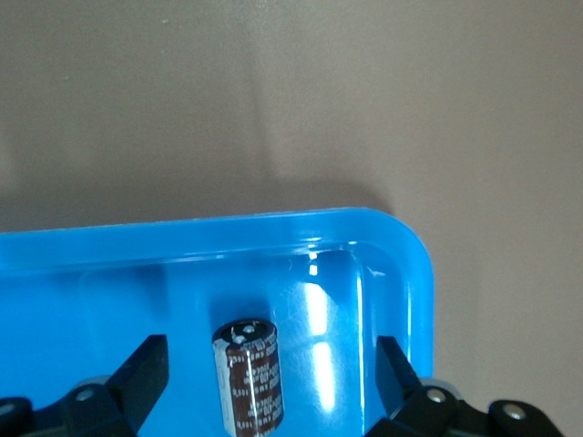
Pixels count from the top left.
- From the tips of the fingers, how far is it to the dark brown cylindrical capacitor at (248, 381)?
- 17mm.
